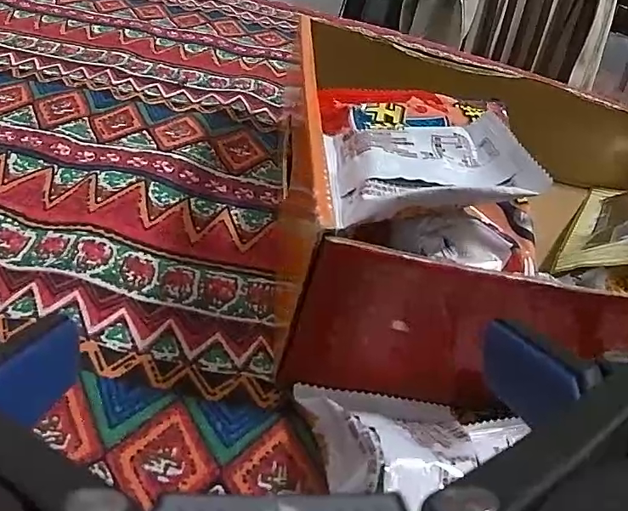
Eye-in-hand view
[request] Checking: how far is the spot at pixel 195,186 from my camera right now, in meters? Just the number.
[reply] 0.317
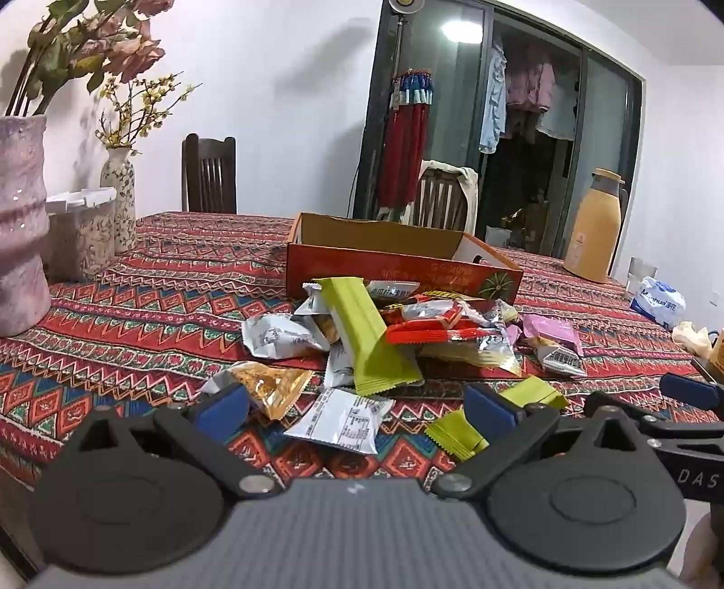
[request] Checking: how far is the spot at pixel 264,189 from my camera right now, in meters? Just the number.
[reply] 2.010
